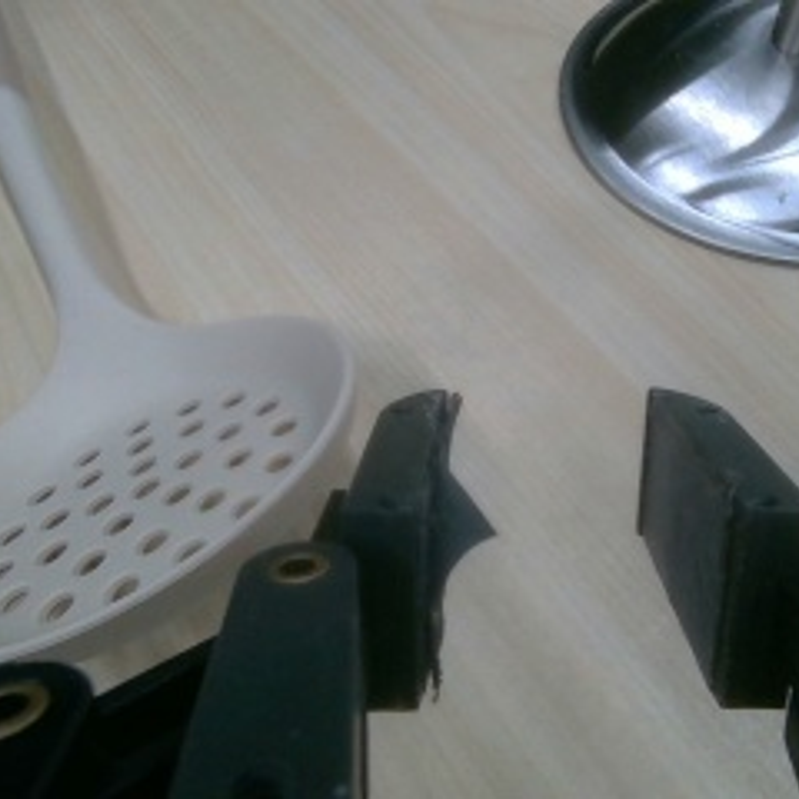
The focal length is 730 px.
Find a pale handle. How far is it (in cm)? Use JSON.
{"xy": [28, 141], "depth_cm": 24.5}
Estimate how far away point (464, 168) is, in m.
0.232
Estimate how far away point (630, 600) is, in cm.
16.5
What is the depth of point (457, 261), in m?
0.214
